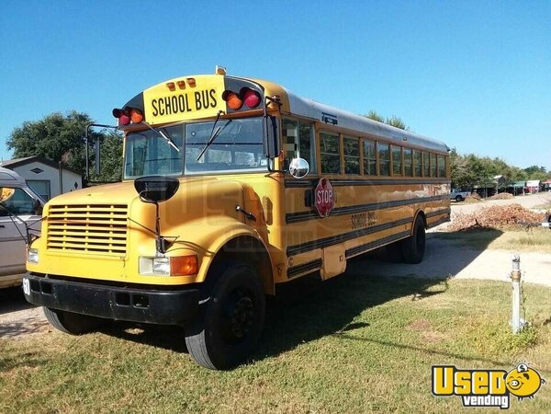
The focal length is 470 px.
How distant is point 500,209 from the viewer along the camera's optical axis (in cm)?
1669

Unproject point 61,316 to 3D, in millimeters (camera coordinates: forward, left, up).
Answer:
(4625, 2112, -1081)

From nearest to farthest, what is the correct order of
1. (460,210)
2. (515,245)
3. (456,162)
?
(515,245) < (460,210) < (456,162)

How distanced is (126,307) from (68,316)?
4.76 ft

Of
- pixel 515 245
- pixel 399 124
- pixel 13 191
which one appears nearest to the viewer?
pixel 13 191

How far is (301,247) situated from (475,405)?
215cm

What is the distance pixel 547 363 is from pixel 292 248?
2420 millimetres

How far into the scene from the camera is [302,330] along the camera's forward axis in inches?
194

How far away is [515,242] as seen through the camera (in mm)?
11930

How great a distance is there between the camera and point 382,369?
3.90 metres

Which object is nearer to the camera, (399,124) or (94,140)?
(94,140)

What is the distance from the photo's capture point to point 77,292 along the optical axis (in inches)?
149

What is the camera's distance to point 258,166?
447cm

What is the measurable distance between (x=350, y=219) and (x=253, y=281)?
2.25m

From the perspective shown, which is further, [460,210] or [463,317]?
[460,210]

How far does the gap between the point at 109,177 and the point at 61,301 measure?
401cm

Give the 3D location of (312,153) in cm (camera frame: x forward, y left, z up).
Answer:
(514, -41, 59)

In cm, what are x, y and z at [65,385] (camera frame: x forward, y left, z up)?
(368, 164, -139)

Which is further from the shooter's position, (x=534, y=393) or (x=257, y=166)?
(x=257, y=166)

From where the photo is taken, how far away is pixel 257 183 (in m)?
4.45

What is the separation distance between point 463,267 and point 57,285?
7.31 meters

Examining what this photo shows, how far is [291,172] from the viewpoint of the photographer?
4324 mm

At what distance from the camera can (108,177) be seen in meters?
7.61
